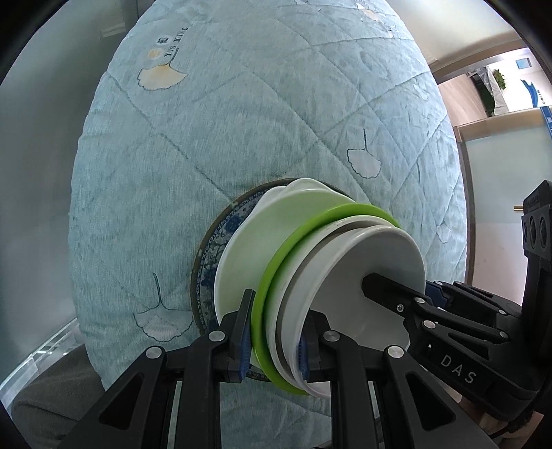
Q1. Need the closer of the spot at pixel (x=365, y=157) and the spot at pixel (x=427, y=340) to the camera.
A1. spot at pixel (x=427, y=340)

Q2. What's the distance to the spot at pixel (x=308, y=91) from the camera position, in inches? Number only.
A2. 7.0

Q3. From the spot at pixel (x=365, y=157), how far is the spot at pixel (x=264, y=326), in inches? Number only.
A3. 7.7

Q4. Compute the depth of the spot at pixel (x=225, y=193) in camera coordinates. In inches, please. Number only.
A4. 6.1

